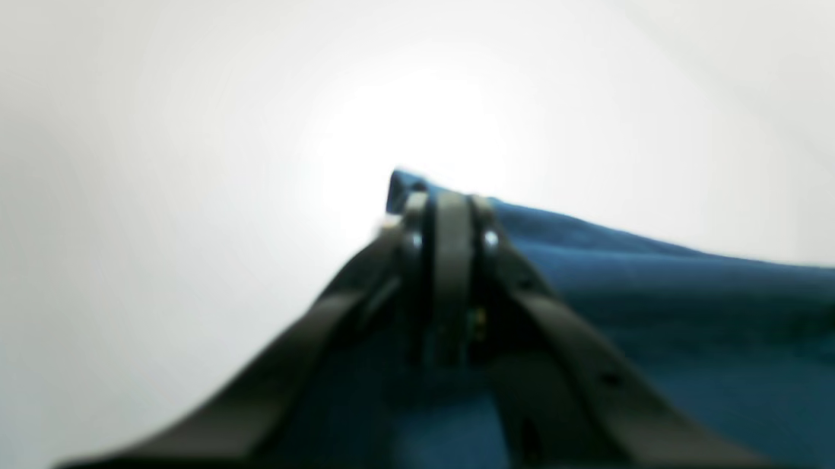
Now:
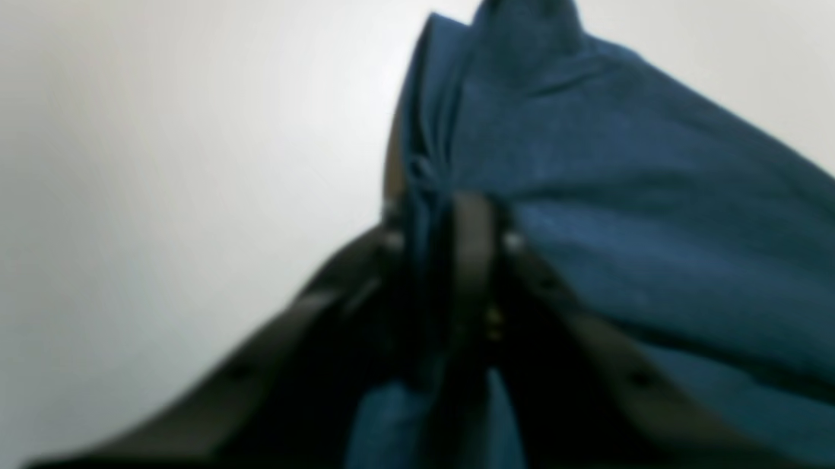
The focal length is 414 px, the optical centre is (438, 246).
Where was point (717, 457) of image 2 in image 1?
on the gripper
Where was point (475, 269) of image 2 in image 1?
moved
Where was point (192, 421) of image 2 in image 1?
on the gripper
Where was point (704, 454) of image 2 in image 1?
on the gripper
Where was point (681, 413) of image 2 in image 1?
on the gripper
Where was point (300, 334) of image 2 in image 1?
on the gripper
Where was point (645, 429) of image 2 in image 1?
on the gripper
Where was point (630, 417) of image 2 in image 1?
on the gripper
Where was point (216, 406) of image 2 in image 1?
on the gripper
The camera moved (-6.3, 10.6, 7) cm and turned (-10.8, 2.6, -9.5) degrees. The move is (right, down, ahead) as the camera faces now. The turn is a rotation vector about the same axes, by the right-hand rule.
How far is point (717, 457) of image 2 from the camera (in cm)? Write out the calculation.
In image 1: it moves with the camera, so can't triangulate
Depth ≈ 5.0 cm
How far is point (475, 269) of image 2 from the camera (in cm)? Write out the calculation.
In image 1: it moved, so can't triangulate
Depth ≈ 9.6 cm
